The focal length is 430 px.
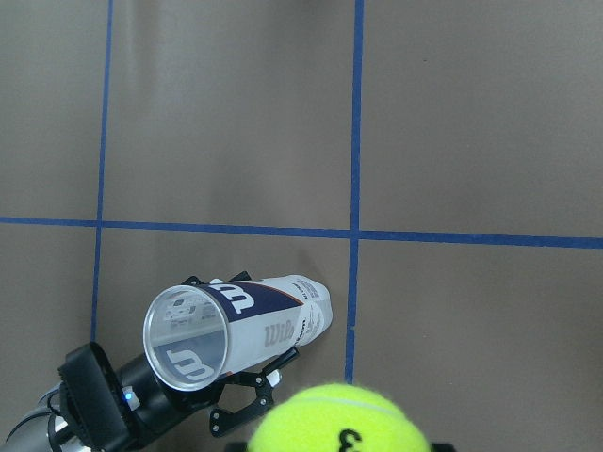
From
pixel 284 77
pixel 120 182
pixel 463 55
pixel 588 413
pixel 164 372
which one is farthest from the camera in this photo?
pixel 120 182

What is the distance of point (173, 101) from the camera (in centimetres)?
60.3

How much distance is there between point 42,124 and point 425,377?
69.9 cm

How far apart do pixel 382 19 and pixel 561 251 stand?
1.000 feet

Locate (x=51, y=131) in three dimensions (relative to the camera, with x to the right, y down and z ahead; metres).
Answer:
(-0.409, -0.152, 0.709)

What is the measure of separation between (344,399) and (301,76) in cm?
45.4

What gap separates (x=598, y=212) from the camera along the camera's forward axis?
1.278 feet

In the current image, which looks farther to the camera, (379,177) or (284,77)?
(284,77)

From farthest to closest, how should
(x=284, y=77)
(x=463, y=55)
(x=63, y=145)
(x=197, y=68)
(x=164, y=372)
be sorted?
(x=63, y=145), (x=197, y=68), (x=284, y=77), (x=463, y=55), (x=164, y=372)

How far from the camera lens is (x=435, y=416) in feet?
1.445

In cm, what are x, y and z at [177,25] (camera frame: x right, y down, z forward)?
(-17.3, -27.7, 60.6)

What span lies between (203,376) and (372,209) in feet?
0.819

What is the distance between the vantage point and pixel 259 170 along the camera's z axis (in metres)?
0.540

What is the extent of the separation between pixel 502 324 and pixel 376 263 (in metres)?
0.136

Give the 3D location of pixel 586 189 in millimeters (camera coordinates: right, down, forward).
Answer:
(259, -32, 394)

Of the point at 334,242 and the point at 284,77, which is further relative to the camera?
the point at 284,77

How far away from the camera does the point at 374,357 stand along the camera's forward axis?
469 millimetres

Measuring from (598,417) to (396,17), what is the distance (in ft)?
1.442

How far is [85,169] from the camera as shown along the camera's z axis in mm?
671

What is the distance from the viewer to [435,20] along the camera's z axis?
1.500ft

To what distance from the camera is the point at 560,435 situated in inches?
15.54

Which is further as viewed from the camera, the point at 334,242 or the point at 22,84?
the point at 22,84

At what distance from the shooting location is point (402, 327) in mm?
458
